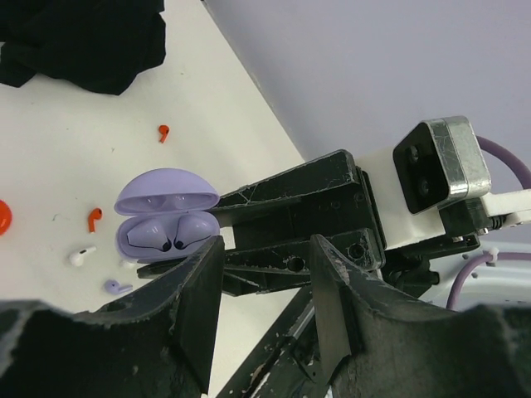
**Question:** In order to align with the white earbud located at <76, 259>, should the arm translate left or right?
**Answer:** Left

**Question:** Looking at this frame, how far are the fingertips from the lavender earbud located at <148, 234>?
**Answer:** 5 centimetres

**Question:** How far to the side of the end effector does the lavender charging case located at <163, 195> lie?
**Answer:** Left by 5 centimetres

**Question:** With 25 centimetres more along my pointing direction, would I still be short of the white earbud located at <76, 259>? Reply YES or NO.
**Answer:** NO

